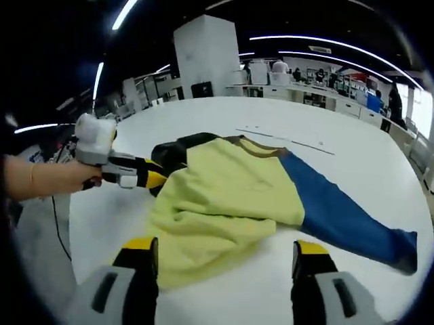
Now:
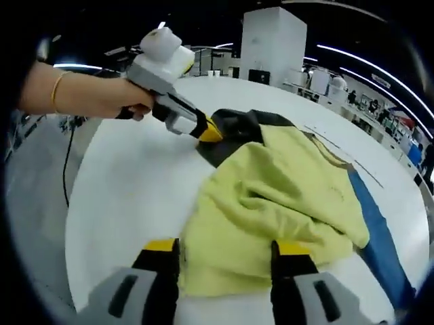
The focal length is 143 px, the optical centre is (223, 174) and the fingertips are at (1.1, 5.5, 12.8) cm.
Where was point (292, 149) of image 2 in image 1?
[214, 161]
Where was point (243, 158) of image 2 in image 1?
[170, 186]
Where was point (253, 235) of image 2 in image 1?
[186, 239]
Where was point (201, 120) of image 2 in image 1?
[140, 172]
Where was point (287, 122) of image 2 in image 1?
[212, 137]
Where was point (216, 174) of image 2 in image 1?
[155, 205]
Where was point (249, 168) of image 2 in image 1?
[176, 193]
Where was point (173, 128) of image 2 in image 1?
[121, 185]
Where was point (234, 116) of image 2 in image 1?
[165, 149]
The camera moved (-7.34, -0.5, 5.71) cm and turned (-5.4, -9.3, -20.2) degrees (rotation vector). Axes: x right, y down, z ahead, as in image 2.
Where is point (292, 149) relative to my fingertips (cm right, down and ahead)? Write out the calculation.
Match in image 1: (214, 161)
Lens distortion: too large to triangulate
Depth ≈ 21.8 cm
Right of the camera ≈ 11.7 cm
Down from the camera ≈ -4.3 cm
Offset = (right, down, depth) − fingertips = (11.7, -4.3, 21.8) − (1.1, 5.5, 12.8) = (10.6, -9.8, 9.0) cm
Between the fingers? no
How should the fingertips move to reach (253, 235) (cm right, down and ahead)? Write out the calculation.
Match in image 1: (186, 239)
Lens distortion: too large to triangulate
Depth ≈ 12.6 cm
Right of the camera ≈ 3.0 cm
Down from the camera ≈ 5.8 cm
Offset = (right, down, depth) − fingertips = (3.0, 5.8, 12.6) − (1.1, 5.5, 12.8) = (1.9, 0.3, -0.2) cm
Between the fingers? yes
